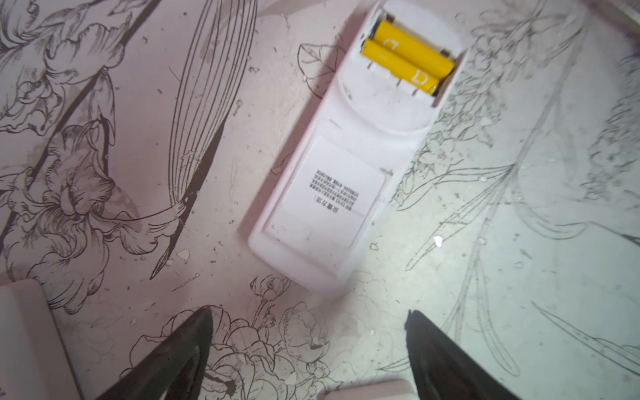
1. Which way, and how far, should the hand shift sideways to be centered on the white remote control at (332, 193)? I need it in mm.
right 14mm
2. Find the gripper-frame vertical offset from the pointing axis to the white remote control at (332, 193).
A. up 37mm B. down 37mm
A
3. The white remote control at (332, 193): how far in front of the fingers, along the direction the hand points?
A. 17mm B. 41mm C. 26mm
B
